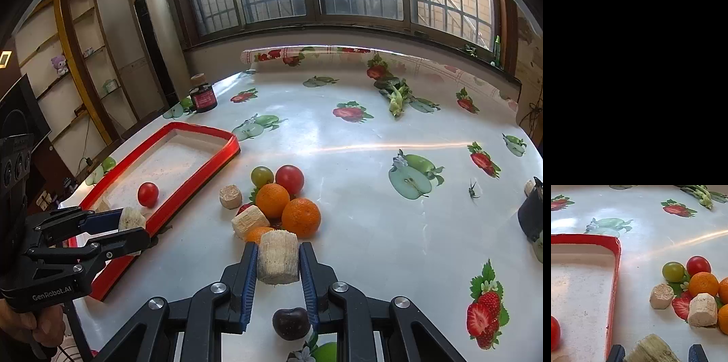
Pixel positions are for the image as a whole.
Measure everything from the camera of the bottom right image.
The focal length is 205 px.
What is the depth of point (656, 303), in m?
0.223
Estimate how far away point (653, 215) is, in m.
0.380
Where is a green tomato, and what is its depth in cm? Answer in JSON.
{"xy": [673, 271], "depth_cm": 24.9}
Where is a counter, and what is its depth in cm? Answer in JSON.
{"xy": [699, 239], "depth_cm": 34.0}
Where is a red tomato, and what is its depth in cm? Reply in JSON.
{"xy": [698, 265], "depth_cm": 25.1}
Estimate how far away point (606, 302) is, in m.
0.224
